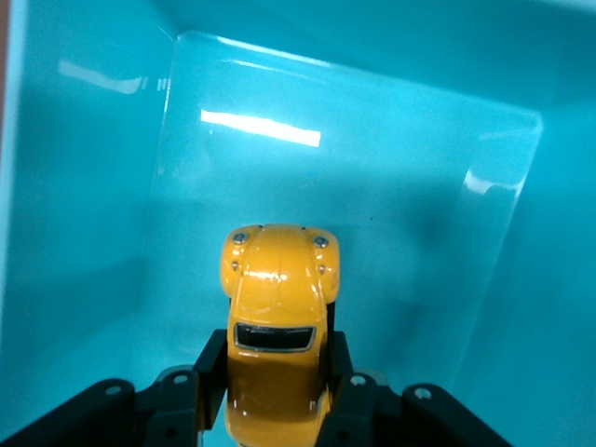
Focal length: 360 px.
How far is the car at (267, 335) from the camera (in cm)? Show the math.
Actual size ≈ 3.9 cm
Edges: (226, 335), (330, 335)
Apparent size = 330 − 226 = 104 px
Depth = focal length × actual size / apparent size = 360 × 3.9 / 104 = 13.5 cm
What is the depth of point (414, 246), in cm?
22.7
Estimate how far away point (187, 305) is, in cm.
23.8
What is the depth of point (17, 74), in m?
0.119
